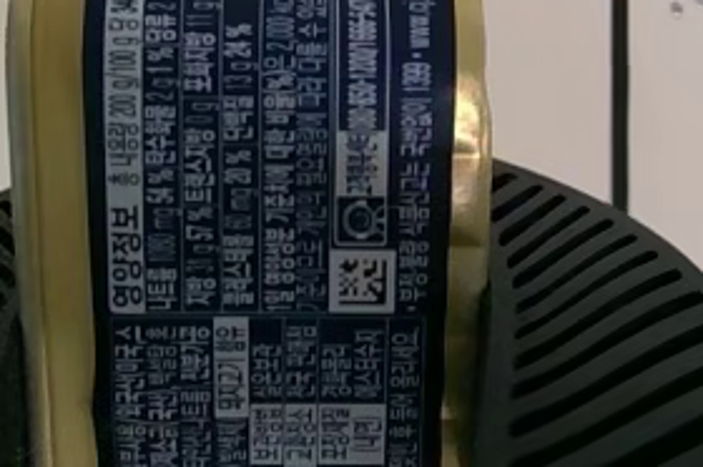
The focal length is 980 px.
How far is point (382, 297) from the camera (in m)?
0.102
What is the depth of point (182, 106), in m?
0.098
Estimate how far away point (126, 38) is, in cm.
9.7
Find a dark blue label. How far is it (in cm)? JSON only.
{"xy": [267, 84], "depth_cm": 9.8}
